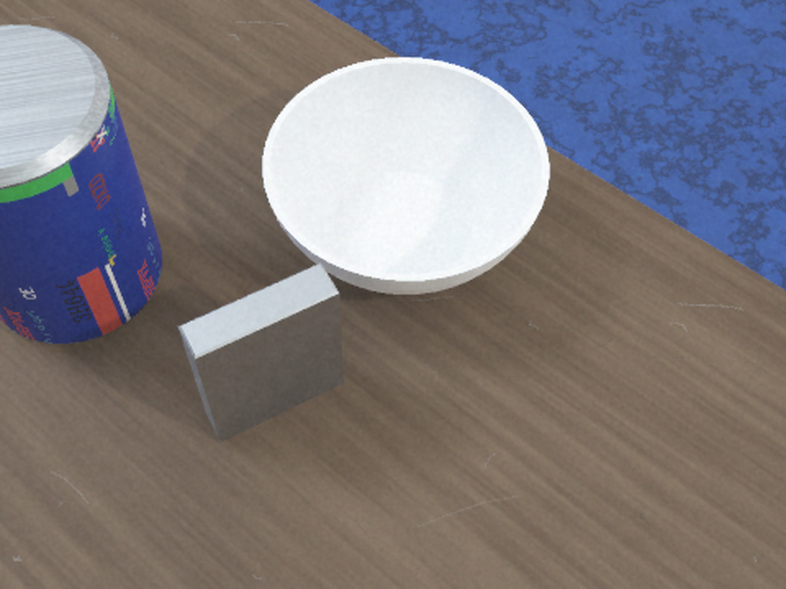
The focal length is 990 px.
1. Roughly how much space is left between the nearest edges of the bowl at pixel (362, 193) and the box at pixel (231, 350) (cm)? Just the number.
1.4
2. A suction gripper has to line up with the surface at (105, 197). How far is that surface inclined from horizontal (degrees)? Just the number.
90
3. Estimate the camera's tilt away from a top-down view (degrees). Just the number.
32
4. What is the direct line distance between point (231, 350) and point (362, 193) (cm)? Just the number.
13.6
